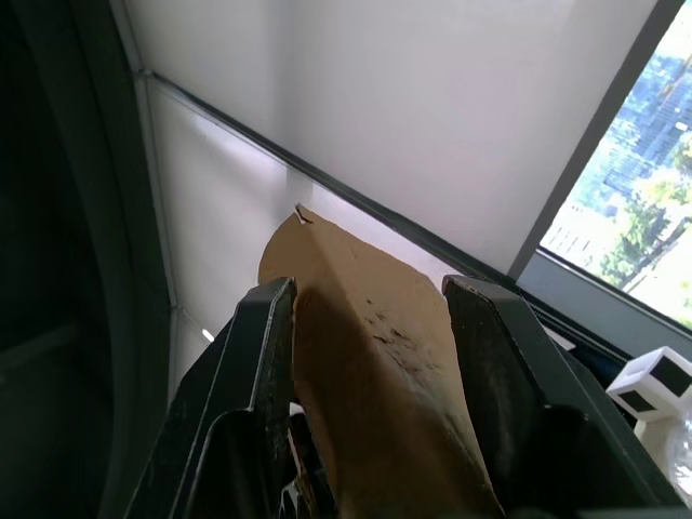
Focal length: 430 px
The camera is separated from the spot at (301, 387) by ten centimetres.
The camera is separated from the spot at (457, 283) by nine centimetres.
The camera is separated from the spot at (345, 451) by eight centimetres.
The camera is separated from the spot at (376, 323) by nine centimetres.
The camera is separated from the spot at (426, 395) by eight centimetres.
